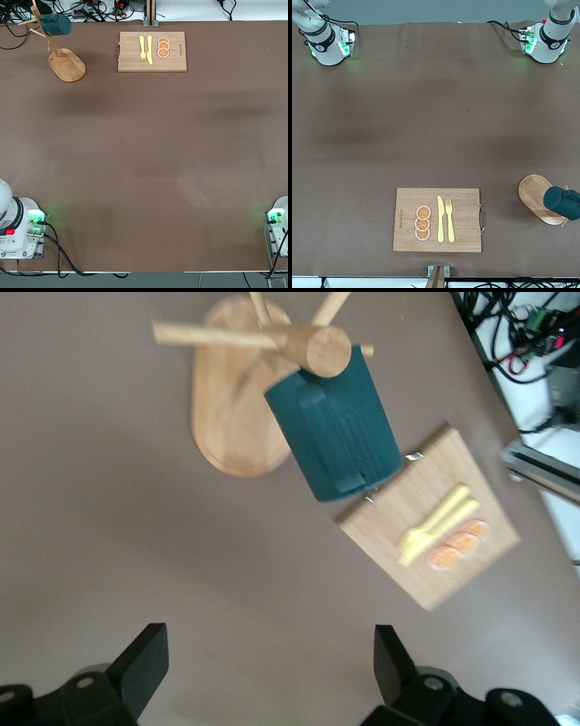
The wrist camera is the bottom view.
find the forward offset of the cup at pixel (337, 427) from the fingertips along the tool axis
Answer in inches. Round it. Around 3 in.
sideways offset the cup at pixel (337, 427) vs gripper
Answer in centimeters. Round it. 4 cm to the right.
